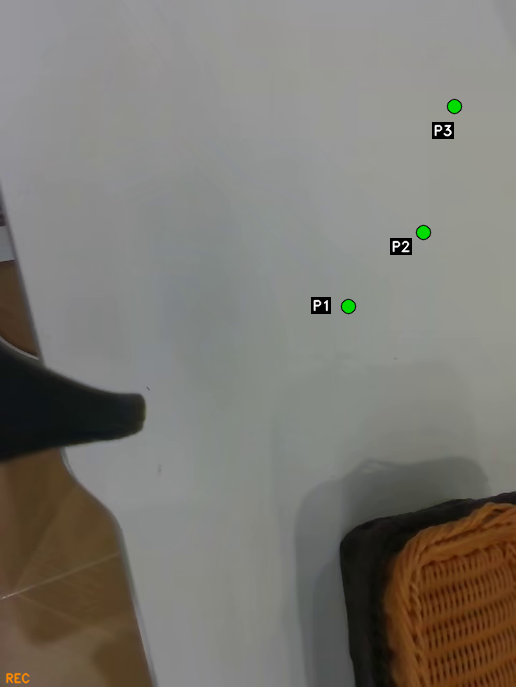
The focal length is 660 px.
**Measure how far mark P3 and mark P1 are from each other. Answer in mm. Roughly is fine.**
Just about 229 mm.

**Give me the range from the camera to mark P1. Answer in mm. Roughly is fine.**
Somewhere near 556 mm.

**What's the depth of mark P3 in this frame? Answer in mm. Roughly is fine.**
622 mm or so.

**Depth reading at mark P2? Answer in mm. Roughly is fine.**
602 mm.

